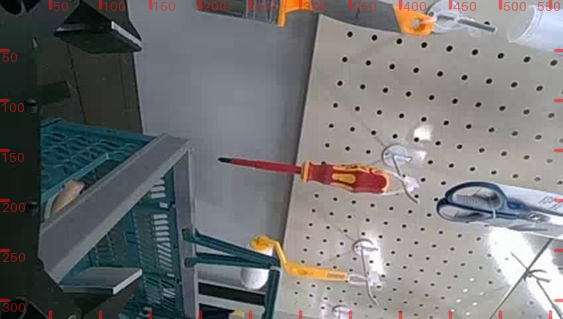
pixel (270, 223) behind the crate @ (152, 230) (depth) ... 0.172 m
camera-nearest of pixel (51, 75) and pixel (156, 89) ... Pixel (51, 75)
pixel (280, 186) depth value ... 0.485 m
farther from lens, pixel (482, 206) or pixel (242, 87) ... Pixel (242, 87)
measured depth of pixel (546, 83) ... 0.334 m
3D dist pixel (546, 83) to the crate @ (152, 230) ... 0.502 m
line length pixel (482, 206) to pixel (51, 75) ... 0.484 m
